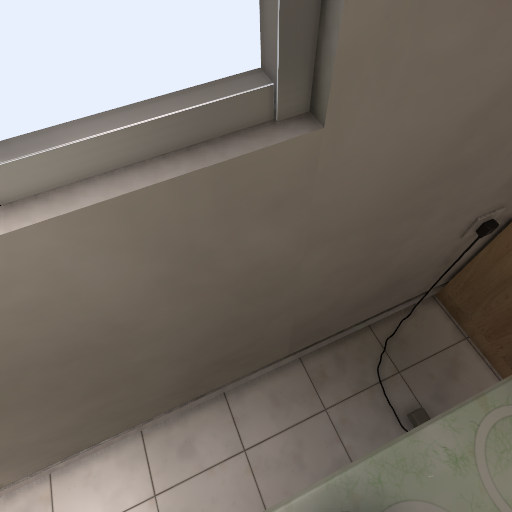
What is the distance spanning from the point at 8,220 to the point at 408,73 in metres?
0.402

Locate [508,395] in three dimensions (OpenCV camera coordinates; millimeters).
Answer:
(330, 183, 419)

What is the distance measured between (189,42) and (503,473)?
572 millimetres

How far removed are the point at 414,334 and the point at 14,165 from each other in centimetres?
129.6

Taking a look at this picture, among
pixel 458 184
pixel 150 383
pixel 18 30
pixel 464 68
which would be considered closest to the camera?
pixel 18 30

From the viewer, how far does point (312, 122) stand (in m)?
0.336

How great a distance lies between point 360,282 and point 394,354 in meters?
0.545

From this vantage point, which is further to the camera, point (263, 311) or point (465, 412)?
point (263, 311)

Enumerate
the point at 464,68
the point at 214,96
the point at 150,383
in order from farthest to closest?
the point at 150,383, the point at 464,68, the point at 214,96

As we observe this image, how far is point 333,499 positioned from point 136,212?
38.9 cm

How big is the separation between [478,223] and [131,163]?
0.809 m

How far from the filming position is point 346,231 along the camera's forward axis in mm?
541

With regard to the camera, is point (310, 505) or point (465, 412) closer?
point (310, 505)

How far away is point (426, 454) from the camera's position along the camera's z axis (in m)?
0.389

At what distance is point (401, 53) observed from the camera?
11.67 inches

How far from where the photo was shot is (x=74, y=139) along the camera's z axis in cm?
27.5

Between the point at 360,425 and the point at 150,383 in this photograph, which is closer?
the point at 150,383

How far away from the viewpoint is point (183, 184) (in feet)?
1.030

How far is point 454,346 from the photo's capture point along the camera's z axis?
1185 millimetres

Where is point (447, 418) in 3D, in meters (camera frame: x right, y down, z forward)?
(0.244, 0.207, 0.408)

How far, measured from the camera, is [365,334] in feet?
4.009

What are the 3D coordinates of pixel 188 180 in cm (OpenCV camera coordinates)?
(-6.6, -7.4, 31.2)

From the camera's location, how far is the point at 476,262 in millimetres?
1042
